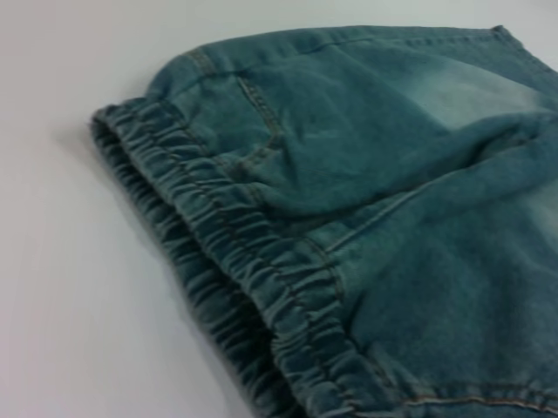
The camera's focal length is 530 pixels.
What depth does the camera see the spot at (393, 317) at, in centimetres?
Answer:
26.6
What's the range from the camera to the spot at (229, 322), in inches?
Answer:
9.3
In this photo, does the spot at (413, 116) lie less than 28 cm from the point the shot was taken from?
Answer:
no
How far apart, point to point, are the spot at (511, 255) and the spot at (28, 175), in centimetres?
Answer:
27.1
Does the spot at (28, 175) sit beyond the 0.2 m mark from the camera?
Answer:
yes
